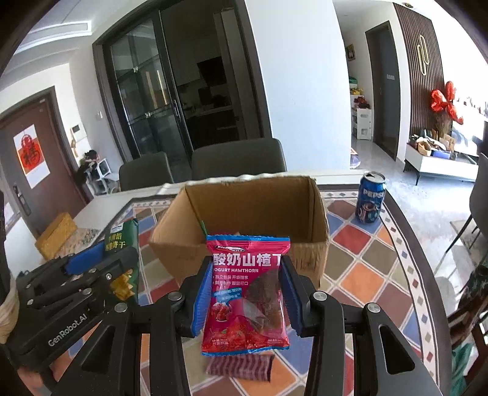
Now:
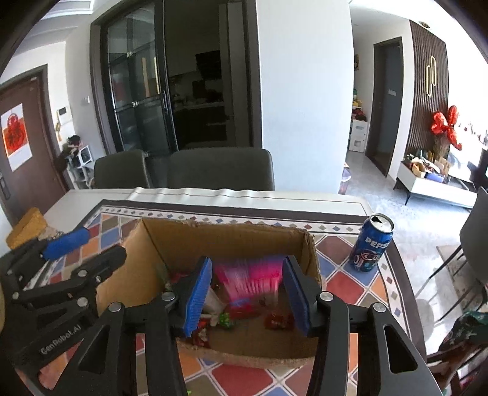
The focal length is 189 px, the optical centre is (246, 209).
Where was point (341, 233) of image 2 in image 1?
[346, 197]
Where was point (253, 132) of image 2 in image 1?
[262, 129]
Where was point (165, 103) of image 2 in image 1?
[177, 111]
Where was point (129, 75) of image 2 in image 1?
[139, 89]
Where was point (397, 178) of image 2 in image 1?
[405, 160]
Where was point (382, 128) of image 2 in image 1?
[386, 113]
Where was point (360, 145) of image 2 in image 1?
[367, 133]
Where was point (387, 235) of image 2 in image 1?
[380, 185]
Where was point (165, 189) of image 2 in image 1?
[191, 181]
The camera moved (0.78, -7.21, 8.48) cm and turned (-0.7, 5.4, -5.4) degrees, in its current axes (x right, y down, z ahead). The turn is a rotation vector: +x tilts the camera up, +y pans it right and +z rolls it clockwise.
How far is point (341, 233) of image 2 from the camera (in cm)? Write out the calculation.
Match in image 1: (346, 197)
Lens distortion: too large to triangulate
Estimated depth ≈ 40.6 cm
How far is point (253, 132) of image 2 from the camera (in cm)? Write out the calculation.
Match in image 1: (262, 129)
Lens distortion: too large to triangulate
Estimated depth ≈ 118.9 cm
